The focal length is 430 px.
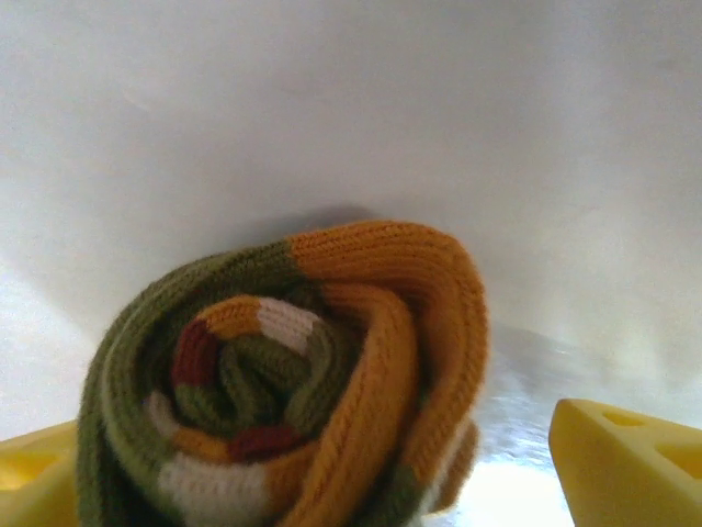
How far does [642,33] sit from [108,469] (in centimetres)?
10.2

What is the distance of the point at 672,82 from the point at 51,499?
11.0cm

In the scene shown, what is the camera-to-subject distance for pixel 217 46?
0.07m

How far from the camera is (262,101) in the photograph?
0.07 meters

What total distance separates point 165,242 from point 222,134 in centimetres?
2.8

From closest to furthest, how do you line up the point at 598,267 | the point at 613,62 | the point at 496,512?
the point at 613,62 < the point at 598,267 < the point at 496,512

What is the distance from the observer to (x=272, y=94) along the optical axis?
0.231ft

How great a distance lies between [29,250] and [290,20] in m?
0.07

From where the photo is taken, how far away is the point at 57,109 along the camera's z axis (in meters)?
0.07

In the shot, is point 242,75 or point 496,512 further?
point 496,512

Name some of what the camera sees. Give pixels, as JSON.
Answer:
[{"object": "olive-brown sock", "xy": [296, 385]}]

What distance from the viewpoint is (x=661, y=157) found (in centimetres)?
7.1

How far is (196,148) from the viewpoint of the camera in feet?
0.25

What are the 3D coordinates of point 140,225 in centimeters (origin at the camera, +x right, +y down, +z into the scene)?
(-4.3, -0.8, 8.7)

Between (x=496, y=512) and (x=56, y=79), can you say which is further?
(x=496, y=512)

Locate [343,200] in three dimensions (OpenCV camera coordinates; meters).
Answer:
(-0.001, -0.012, 0.080)

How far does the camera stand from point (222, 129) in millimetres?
74

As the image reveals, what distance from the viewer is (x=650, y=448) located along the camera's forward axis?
68 millimetres
